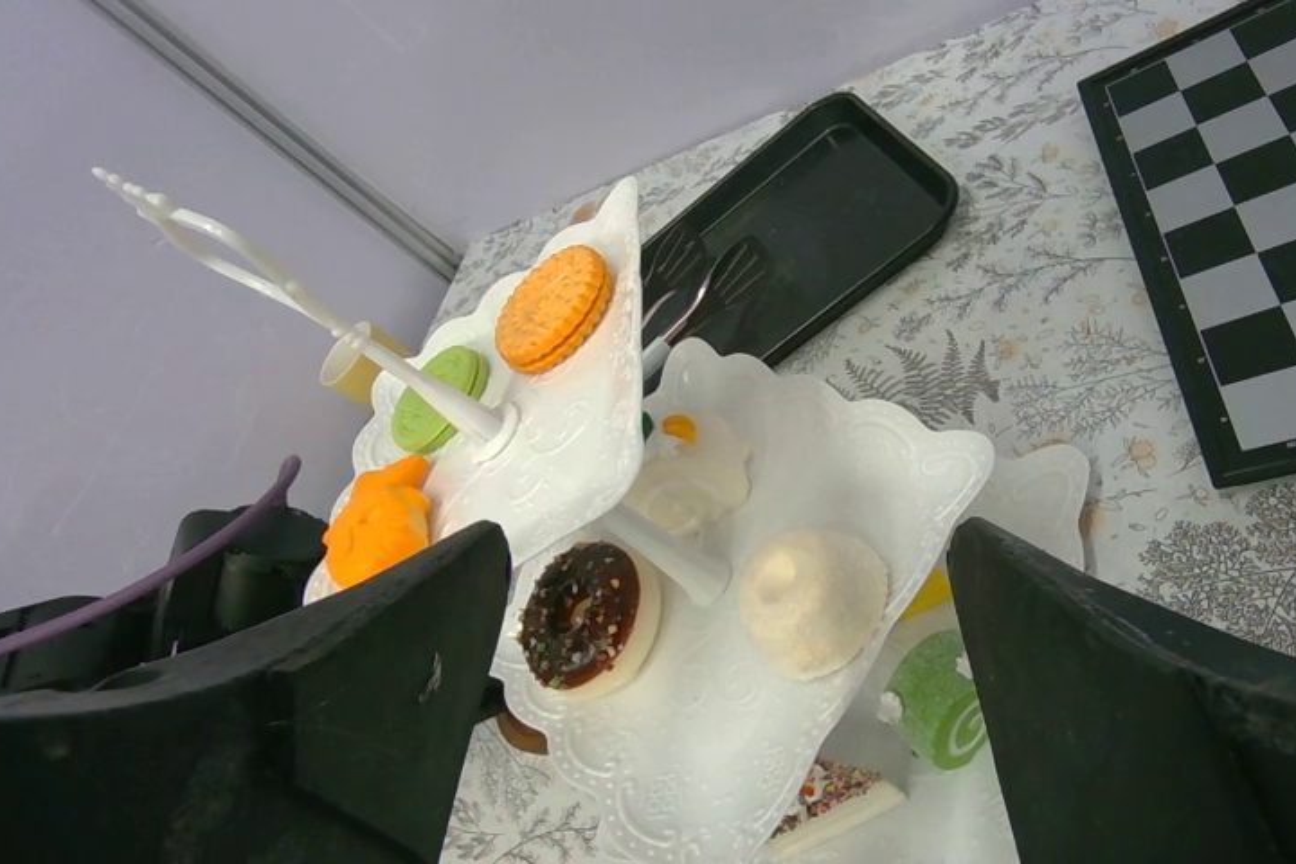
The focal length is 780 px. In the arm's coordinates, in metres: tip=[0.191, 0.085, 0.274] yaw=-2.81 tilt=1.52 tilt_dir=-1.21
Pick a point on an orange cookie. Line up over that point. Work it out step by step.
Orange cookie: pixel (558, 301)
Spot straight below the gripper: (1094, 793)
Offset right in the image ≈ -0.074 m
Offset up in the image ≈ 0.116 m
Image right, in the arm's axes = (cos(yaw), sin(yaw)) = (cos(-2.81), sin(-2.81)) = (-0.946, -0.326)
Image up, in the arm's axes = (-sin(yaw), cos(yaw)) = (0.326, -0.946)
Move = offset right × image right + offset up × image up = -0.074 × (-0.946, -0.326) + 0.116 × (0.326, -0.946) = (0.108, -0.086) m
Target = tip + move = (0.191, 0.085) + (0.108, -0.086) = (0.299, -0.001) m
Length of the move = √(0.108² + (-0.086)²) = 0.138 m
Lined up before the move (within 0.02 m)? 0.138 ≥ 0.02, so no
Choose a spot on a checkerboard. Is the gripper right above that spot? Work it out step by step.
Checkerboard: pixel (1289, 126)
Spot straight below the gripper: (1094, 793)
Offset right in the image ≈ 0.189 m
Offset up in the image ≈ 0.308 m
Image right, in the arm's axes = (cos(yaw), sin(yaw)) = (cos(-2.81), sin(-2.81)) = (-0.946, -0.326)
Image up, in the arm's axes = (-sin(yaw), cos(yaw)) = (0.326, -0.946)
Move = offset right × image right + offset up × image up = 0.189 × (-0.946, -0.326) + 0.308 × (0.326, -0.946) = (-0.078, -0.353) m
Target = tip + move = (0.191, 0.085) + (-0.078, -0.353) = (0.113, -0.268) m
Length of the move = √((-0.078)² + (-0.353)²) = 0.362 m
Lined up (within 0.02 m)? 0.362 ≥ 0.02, so no
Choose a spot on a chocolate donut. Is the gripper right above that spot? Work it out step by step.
Chocolate donut: pixel (594, 607)
Spot straight below the gripper: (1094, 793)
Offset right in the image ≈ -0.153 m
Offset up in the image ≈ 0.069 m
Image right, in the arm's axes = (cos(yaw), sin(yaw)) = (cos(-2.81), sin(-2.81)) = (-0.946, -0.326)
Image up, in the arm's axes = (-sin(yaw), cos(yaw)) = (0.326, -0.946)
Move = offset right × image right + offset up × image up = -0.153 × (-0.946, -0.326) + 0.069 × (0.326, -0.946) = (0.167, -0.015) m
Target = tip + move = (0.191, 0.085) + (0.167, -0.015) = (0.358, 0.070) m
Length of the move = √(0.167² + (-0.015)²) = 0.168 m
Lined up (within 0.02 m)? 0.168 ≥ 0.02, so no
